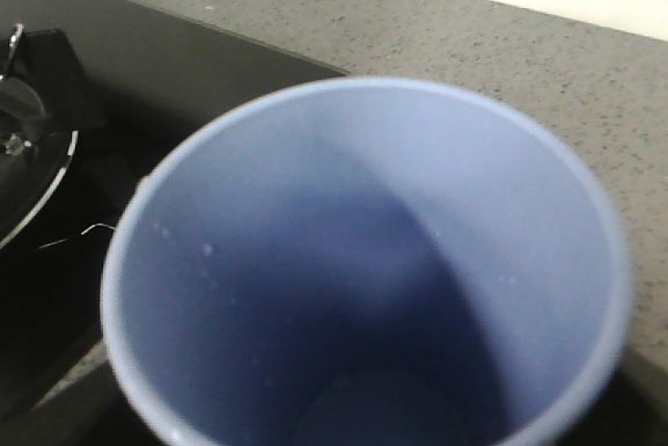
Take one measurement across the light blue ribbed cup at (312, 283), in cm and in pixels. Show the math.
Real span: about 7.4 cm
Endpoints: (103, 283), (630, 283)
Span in the image = 630 - 103 = 527 px
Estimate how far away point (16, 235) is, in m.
0.234
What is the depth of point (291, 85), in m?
0.289
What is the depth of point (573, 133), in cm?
26.3
